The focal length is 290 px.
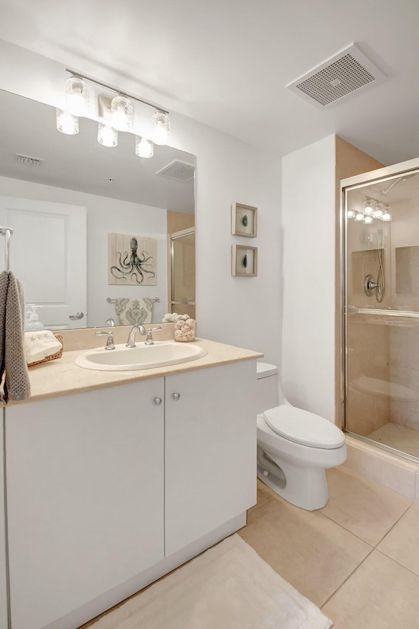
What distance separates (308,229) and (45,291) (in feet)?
5.89

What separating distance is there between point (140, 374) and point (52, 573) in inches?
25.5

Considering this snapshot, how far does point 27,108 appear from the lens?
132 centimetres

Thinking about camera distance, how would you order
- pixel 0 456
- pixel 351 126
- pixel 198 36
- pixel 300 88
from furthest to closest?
pixel 351 126 → pixel 300 88 → pixel 198 36 → pixel 0 456

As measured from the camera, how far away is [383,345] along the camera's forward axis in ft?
7.63

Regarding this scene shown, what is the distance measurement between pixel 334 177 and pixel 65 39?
168 centimetres

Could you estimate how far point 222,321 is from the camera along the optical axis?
6.61ft

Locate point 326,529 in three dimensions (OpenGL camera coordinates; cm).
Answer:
(58, -106, -145)

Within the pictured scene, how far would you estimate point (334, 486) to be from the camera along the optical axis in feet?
5.84

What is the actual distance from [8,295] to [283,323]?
1.96 metres

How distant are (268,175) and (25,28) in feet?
5.30

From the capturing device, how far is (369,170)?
7.72ft

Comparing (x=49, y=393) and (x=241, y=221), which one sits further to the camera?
(x=241, y=221)

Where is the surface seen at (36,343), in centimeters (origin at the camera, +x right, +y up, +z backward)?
(-70, -12, -118)

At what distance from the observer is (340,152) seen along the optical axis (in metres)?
2.06

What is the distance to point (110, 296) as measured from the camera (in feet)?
5.22

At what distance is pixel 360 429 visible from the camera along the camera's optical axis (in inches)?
82.9

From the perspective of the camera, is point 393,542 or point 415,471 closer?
point 393,542

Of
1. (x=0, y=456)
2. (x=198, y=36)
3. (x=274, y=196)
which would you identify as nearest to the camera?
(x=0, y=456)

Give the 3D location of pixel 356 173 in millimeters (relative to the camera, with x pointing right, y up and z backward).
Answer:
(1103, 1061, -2205)

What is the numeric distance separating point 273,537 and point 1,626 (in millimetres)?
1076

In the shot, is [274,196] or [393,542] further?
[274,196]

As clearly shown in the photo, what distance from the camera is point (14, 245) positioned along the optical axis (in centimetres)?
132
